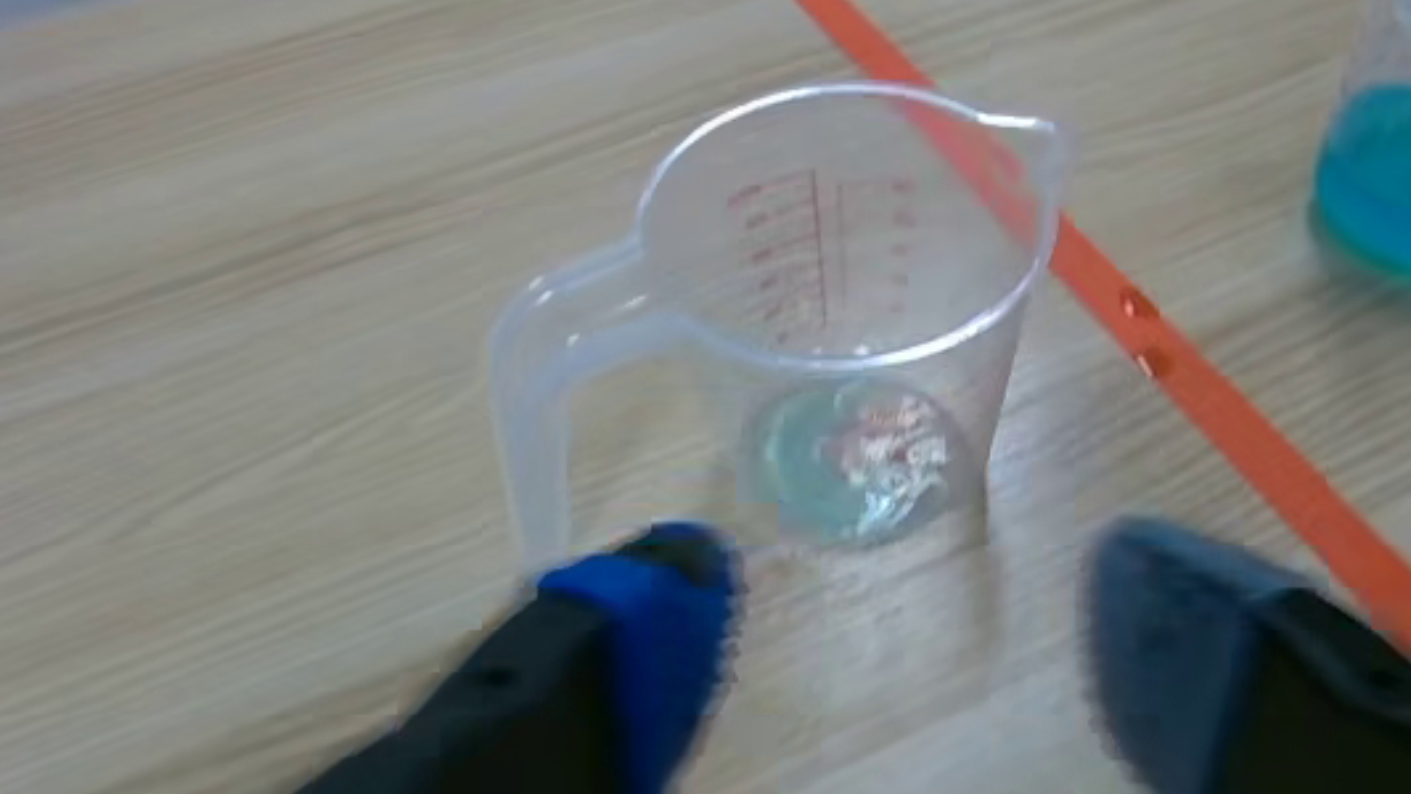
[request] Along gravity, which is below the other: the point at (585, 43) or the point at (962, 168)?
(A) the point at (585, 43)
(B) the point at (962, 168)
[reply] (A) the point at (585, 43)
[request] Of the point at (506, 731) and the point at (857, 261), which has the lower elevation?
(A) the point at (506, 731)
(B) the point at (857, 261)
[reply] (B) the point at (857, 261)
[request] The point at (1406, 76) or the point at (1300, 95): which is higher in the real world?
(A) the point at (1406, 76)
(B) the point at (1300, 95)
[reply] (A) the point at (1406, 76)
